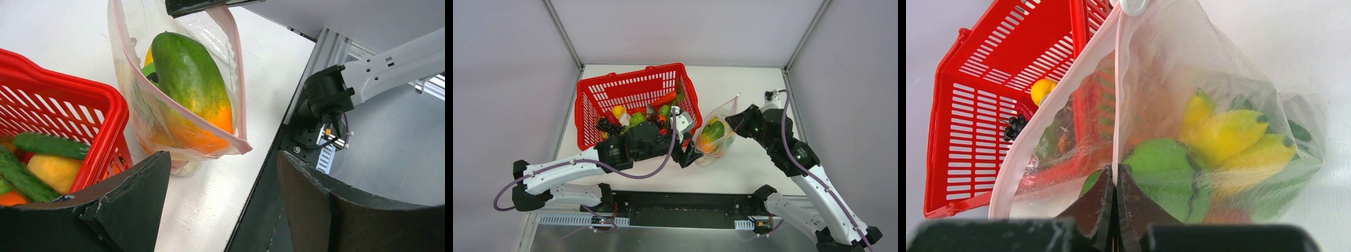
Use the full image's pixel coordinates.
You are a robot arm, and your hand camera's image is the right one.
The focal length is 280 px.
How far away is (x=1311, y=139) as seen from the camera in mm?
316

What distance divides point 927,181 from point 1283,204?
564 mm

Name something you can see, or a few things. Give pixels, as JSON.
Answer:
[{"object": "pink zipper", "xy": [1116, 96]}]

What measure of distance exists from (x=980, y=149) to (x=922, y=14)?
0.42m

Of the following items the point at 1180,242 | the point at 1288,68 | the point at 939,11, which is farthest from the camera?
the point at 939,11

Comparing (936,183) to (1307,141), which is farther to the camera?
(936,183)

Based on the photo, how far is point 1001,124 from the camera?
0.62m

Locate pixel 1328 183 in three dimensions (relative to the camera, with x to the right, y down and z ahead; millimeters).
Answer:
(220, 64, 310)

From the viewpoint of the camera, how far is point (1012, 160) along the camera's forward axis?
0.507 ft

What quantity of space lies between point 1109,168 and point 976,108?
0.55 meters

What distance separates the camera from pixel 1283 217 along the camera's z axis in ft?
1.08

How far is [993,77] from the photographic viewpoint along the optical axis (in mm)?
596

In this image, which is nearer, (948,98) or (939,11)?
(948,98)

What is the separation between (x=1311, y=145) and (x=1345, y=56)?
10.7 centimetres

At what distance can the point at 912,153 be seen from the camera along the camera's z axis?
0.65 meters

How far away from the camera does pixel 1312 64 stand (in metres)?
0.34

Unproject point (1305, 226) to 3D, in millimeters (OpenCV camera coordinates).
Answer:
(201, 114, 317)

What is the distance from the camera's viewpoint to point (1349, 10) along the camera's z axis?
0.33m
